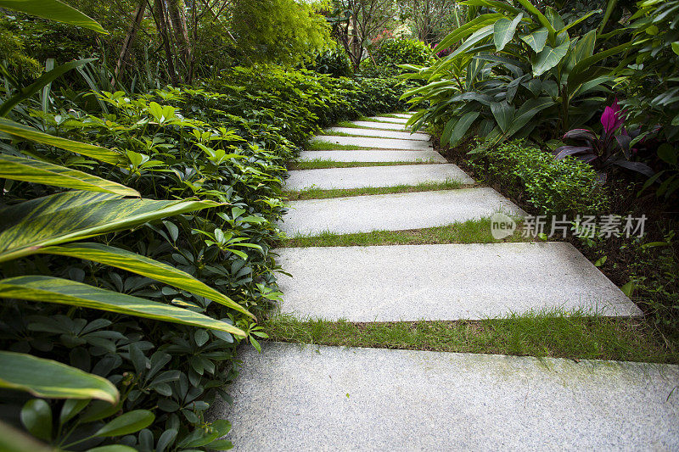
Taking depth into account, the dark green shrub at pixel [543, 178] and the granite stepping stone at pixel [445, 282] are sixty-nine centimetres apart.
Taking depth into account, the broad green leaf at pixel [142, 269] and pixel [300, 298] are seventy-seven centimetres apart.
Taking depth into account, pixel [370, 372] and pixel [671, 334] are ninety-four centimetres apart.
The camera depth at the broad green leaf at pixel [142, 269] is seventy centimetres.
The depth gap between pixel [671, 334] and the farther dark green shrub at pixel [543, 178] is forty-nine centimetres.
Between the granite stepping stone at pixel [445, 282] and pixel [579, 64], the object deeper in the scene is pixel [579, 64].
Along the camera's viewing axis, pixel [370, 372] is one hundred sixteen centimetres out.
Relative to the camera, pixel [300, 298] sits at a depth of one hundred forty-two centimetres.
